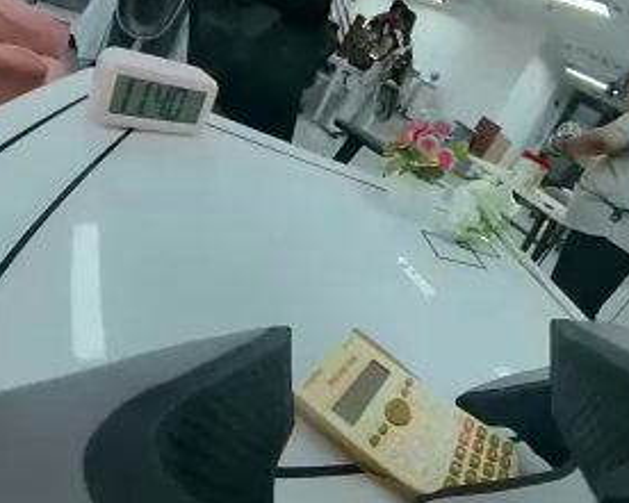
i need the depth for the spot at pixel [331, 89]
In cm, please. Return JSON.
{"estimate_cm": 347.6}
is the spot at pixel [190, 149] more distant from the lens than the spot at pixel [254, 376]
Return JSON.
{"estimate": true}
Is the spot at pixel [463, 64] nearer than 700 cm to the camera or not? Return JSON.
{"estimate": true}
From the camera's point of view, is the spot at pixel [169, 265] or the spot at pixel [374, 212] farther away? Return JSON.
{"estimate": "spot at pixel [374, 212]"}
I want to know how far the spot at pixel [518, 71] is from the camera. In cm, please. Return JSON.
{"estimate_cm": 361.9}
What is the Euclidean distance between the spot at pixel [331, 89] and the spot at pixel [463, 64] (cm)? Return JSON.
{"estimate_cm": 212.2}
